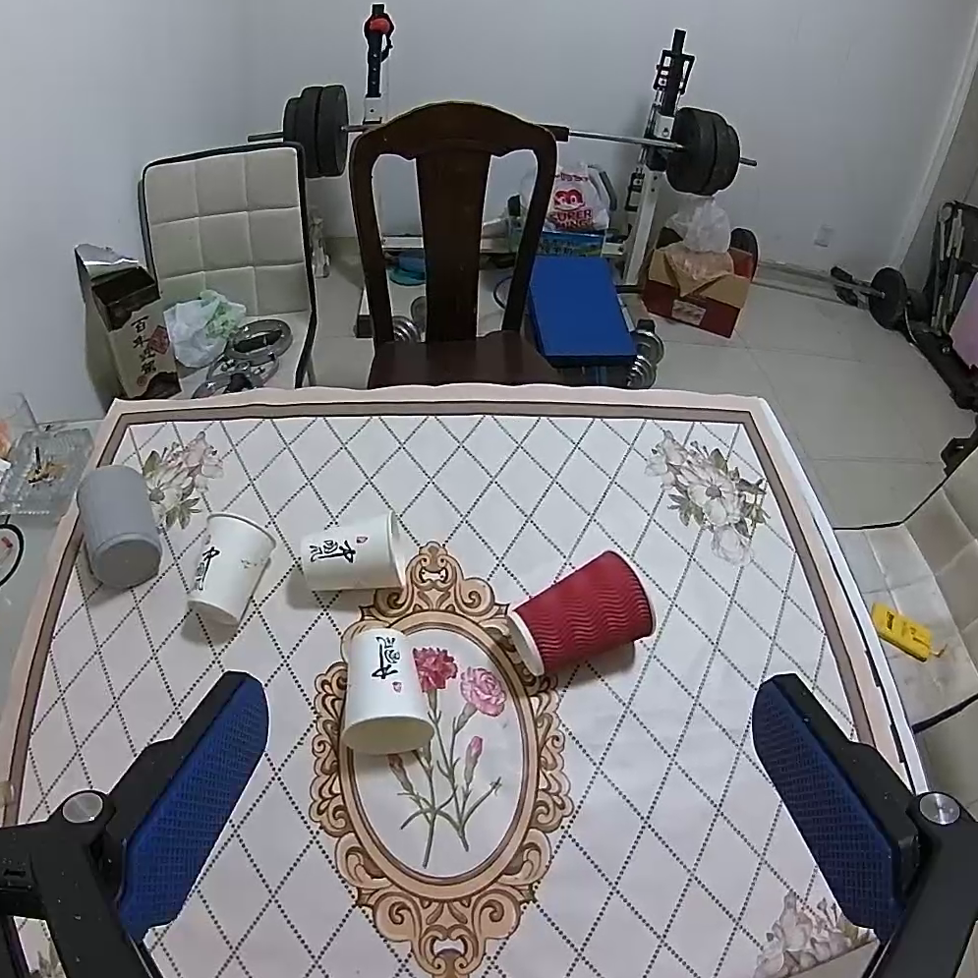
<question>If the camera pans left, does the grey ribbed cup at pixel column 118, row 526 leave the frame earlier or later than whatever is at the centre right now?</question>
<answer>Later</answer>
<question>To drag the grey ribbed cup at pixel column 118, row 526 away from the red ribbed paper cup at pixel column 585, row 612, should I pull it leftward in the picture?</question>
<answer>Yes</answer>
